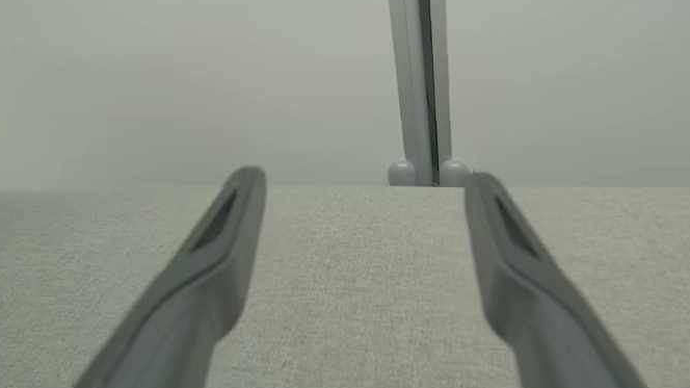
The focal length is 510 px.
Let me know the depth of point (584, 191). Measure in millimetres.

375mm

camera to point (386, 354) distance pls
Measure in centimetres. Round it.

24cm

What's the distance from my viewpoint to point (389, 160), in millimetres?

693mm

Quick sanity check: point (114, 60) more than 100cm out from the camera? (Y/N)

N

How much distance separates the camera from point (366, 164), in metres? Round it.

0.70m

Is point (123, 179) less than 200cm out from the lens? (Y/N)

Y

